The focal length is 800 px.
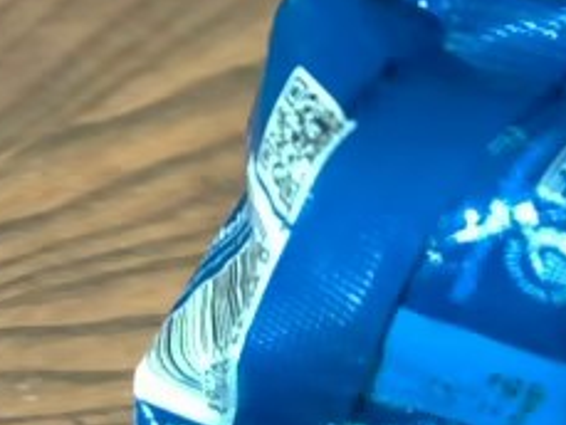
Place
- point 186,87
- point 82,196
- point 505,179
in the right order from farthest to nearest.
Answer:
point 82,196
point 186,87
point 505,179

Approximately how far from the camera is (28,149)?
156 millimetres

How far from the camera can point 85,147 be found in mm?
145

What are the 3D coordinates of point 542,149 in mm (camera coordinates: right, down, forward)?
(22, -5, 66)

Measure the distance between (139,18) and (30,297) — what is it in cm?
6.7

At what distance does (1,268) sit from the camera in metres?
0.172

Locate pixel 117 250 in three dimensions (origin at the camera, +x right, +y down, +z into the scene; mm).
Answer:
(-29, 7, 145)

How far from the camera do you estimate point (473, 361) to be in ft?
0.238

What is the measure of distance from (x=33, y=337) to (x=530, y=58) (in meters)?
0.129

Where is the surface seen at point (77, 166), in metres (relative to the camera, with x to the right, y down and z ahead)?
(-0.036, -0.008, 0.147)

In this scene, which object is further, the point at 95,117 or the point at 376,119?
the point at 95,117

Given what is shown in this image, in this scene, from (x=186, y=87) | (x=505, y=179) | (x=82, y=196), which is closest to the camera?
(x=505, y=179)

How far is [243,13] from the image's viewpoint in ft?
0.377

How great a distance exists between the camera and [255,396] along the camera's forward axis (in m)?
0.083

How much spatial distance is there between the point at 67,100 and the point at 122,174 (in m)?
0.018

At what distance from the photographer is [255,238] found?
85 millimetres

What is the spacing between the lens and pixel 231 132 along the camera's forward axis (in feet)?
0.398

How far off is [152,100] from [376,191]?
6.7cm

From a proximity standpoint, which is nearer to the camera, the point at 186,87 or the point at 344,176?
the point at 344,176

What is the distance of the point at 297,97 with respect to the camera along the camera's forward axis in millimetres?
82

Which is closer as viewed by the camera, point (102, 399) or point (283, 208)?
point (283, 208)

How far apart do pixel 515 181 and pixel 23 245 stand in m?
0.121
